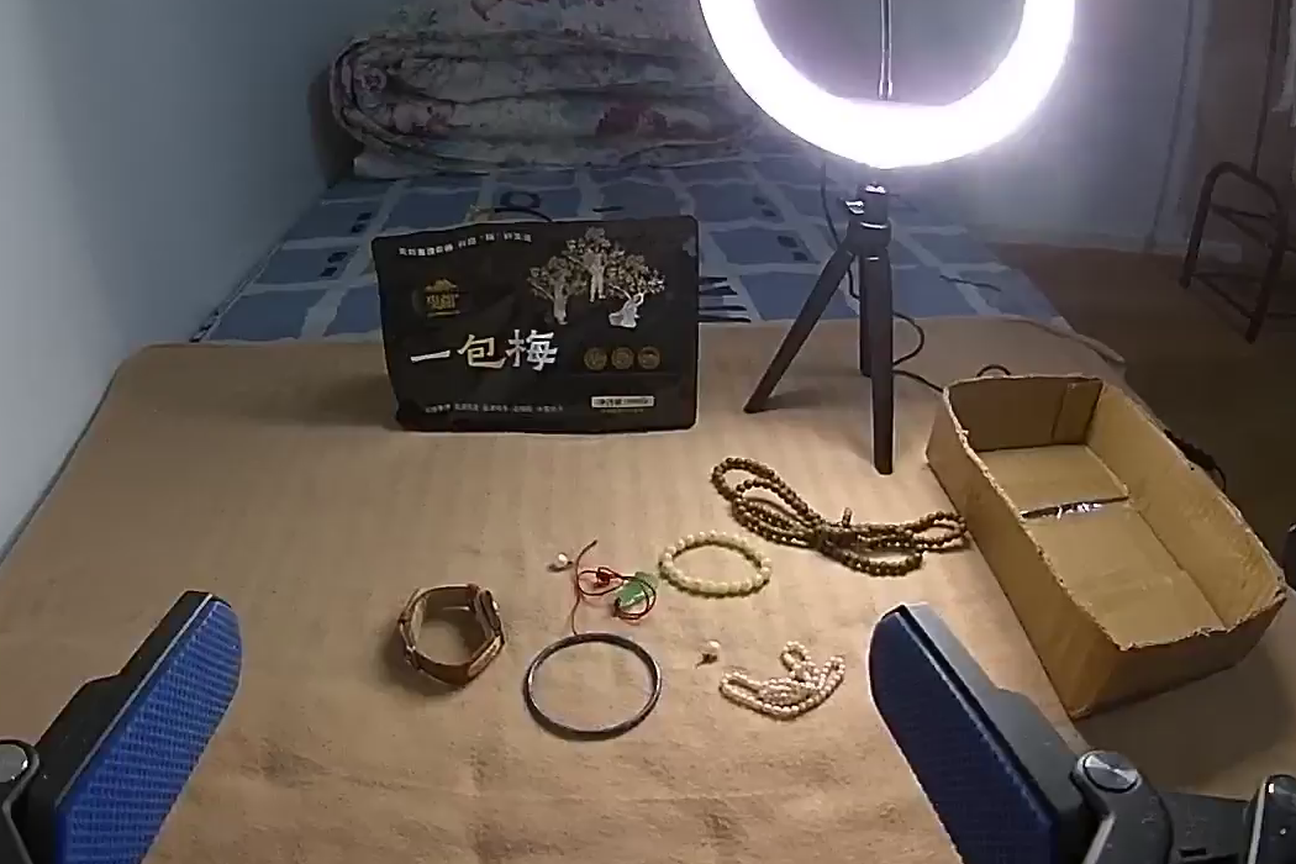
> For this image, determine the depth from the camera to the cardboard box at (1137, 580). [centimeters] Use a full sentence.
The range from the camera to the cardboard box at (1137, 580) is 38.4 centimeters.
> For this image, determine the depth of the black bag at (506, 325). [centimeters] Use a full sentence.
The range from the camera to the black bag at (506, 325) is 56.9 centimeters.
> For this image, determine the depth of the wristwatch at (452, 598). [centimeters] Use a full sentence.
The range from the camera to the wristwatch at (452, 598) is 42.7 centimeters.
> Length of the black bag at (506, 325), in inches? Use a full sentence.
The longest side of the black bag at (506, 325) is approximately 9.2 inches.
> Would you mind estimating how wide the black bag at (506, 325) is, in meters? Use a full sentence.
For the black bag at (506, 325), the width is 0.160 meters.
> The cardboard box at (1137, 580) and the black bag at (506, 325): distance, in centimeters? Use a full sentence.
The straight-line distance between the cardboard box at (1137, 580) and the black bag at (506, 325) is 49.6 centimeters.
